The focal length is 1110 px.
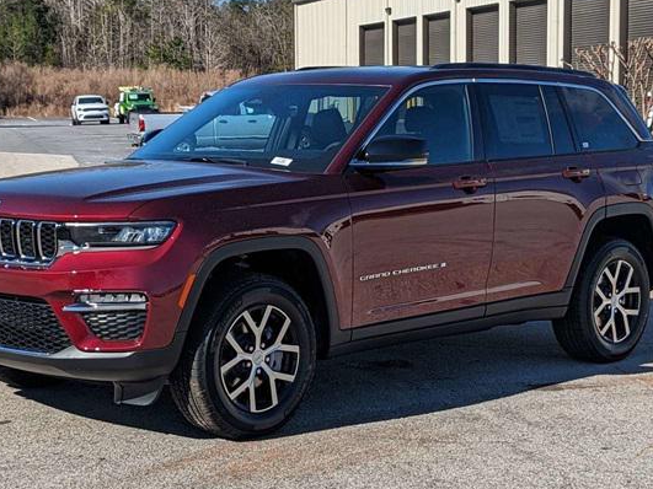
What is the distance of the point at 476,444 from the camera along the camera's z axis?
17.9 ft

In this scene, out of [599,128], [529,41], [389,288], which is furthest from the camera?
[529,41]

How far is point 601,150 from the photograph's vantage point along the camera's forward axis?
24.1ft

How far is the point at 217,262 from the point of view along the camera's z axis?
5166 millimetres

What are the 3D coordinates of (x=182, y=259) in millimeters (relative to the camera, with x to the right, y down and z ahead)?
(-653, 70, 5030)

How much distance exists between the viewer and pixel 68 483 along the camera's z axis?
485 cm

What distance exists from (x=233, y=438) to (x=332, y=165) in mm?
1501

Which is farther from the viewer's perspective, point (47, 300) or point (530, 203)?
point (530, 203)

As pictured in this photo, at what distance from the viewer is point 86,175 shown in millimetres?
5734

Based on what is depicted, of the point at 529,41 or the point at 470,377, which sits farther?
the point at 529,41

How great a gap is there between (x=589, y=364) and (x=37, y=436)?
3.66 metres

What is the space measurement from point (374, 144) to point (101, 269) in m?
1.67

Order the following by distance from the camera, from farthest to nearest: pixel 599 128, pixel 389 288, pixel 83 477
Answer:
1. pixel 599 128
2. pixel 389 288
3. pixel 83 477

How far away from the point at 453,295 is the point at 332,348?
880 mm

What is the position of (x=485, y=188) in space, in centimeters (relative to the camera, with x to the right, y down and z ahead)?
(92, -32, 644)

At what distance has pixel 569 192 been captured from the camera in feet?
22.8

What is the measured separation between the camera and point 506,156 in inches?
263

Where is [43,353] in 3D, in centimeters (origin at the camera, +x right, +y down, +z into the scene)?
(-130, 50, 509)

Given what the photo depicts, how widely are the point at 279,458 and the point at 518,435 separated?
1.26 m

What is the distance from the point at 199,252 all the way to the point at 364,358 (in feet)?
8.24

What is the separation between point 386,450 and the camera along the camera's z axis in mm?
5338

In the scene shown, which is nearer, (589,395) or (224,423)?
(224,423)

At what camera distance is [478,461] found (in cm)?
521
